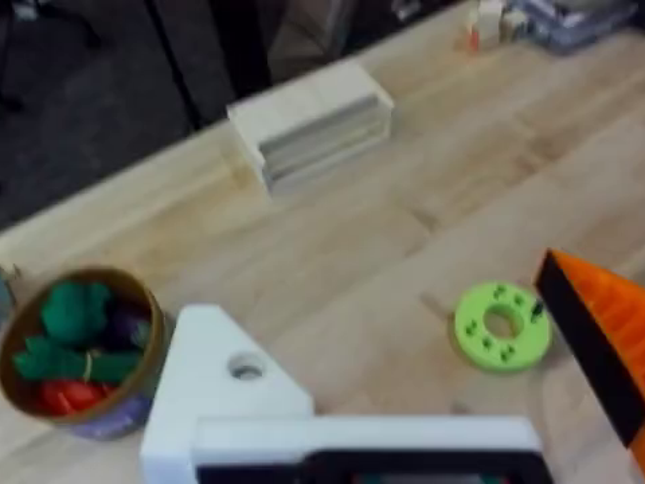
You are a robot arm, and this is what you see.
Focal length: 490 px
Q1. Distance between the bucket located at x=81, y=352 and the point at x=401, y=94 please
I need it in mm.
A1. 512

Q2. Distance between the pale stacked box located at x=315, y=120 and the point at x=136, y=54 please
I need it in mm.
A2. 1989

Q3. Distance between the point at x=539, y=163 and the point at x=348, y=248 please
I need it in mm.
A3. 259

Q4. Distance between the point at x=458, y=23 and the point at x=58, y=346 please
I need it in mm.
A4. 699

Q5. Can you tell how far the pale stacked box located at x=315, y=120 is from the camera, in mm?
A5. 597

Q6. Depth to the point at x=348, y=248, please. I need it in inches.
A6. 22.0

